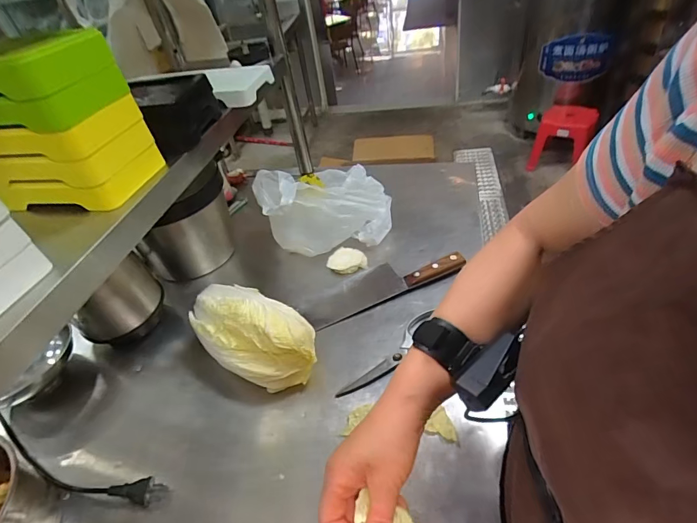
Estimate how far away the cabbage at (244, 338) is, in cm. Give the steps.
Endpoints: (194, 304), (313, 367)
Actual size ≈ 20.6 cm
Size in pixels = √((313 − 194)² + (367 − 304)²) = 135 px
Focal length ≈ 400 px
Depth = focal length × actual size ÷ size in pixels = 400 × 20.6 ÷ 135 = 61.0 cm
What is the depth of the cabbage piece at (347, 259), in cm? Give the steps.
Endpoints: (326, 261), (367, 261)
Actual size ≈ 8.0 cm
Size in pixels = 367 − 326 = 41 px
Depth = focal length × actual size ÷ size in pixels = 400 × 8.0 ÷ 41 = 78.0 cm
